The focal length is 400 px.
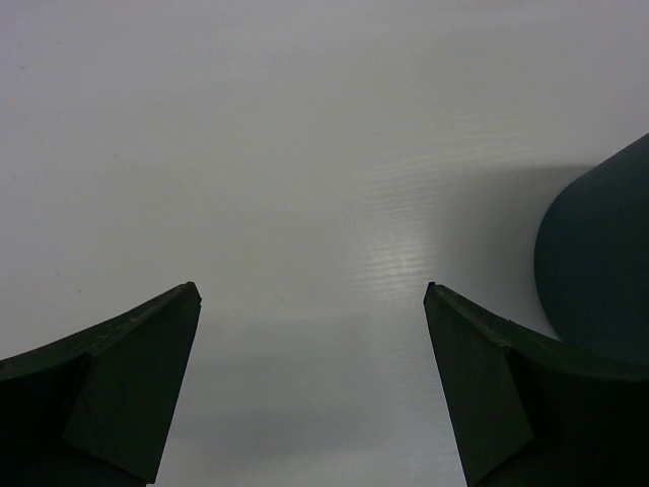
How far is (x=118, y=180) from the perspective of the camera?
0.944ft

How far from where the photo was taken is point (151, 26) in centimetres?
30.8

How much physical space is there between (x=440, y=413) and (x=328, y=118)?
0.220 m

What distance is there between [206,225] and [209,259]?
0.024 metres

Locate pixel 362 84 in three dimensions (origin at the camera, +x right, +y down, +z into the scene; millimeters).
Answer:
(26, -120, 297)

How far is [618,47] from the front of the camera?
30.1 cm

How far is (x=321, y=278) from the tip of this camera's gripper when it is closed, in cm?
12.5

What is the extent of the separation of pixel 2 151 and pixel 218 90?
166mm

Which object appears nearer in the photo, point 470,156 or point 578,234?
point 578,234

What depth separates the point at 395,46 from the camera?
11.91 inches

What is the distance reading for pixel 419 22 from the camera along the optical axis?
305 mm

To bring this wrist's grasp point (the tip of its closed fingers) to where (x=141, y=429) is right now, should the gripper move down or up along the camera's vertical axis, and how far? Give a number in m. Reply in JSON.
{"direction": "down", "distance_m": 0.031}

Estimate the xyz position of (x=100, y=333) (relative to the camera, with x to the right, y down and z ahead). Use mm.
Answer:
(-56, 22, 96)

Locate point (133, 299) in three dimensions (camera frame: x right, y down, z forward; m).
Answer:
(-0.135, 0.039, 0.274)

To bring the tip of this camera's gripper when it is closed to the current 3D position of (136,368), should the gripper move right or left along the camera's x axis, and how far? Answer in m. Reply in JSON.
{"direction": "left", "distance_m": 0.043}

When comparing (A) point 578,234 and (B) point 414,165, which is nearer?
(A) point 578,234

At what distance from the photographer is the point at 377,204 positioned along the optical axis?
283 millimetres

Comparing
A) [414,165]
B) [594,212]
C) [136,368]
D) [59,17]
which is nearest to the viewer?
[136,368]

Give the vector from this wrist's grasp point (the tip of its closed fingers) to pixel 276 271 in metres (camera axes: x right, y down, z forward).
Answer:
(-0.029, 0.000, 0.126)

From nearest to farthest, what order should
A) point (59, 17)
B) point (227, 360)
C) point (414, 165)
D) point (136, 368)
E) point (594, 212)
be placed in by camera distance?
point (136, 368) → point (594, 212) → point (227, 360) → point (414, 165) → point (59, 17)

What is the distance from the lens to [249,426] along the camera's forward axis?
25.9 centimetres

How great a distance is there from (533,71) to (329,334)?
0.814 feet

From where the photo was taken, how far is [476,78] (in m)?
0.297

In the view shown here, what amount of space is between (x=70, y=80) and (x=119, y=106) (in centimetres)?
4.5

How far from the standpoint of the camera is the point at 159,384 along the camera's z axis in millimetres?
116

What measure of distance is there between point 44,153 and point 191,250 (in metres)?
0.136

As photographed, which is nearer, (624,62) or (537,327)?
(537,327)
